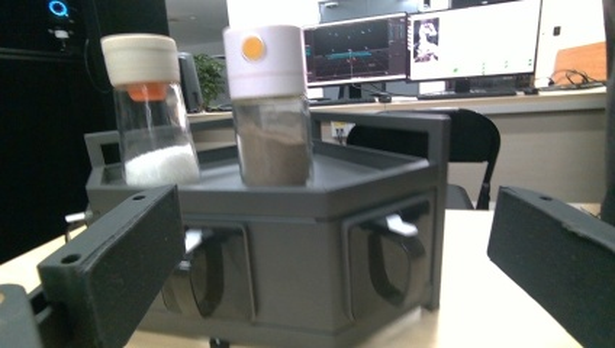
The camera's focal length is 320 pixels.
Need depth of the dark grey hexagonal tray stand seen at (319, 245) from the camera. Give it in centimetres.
The depth is 19.2 centimetres.
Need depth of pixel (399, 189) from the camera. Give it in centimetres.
The depth is 22.2 centimetres.
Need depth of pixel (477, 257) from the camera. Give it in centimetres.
The depth is 34.2 centimetres.
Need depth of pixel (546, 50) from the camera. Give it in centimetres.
The depth is 330.3 centimetres.
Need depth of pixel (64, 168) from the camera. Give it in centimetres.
The depth is 145.3 centimetres.
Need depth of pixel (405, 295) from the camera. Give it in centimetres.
The depth is 23.3 centimetres.
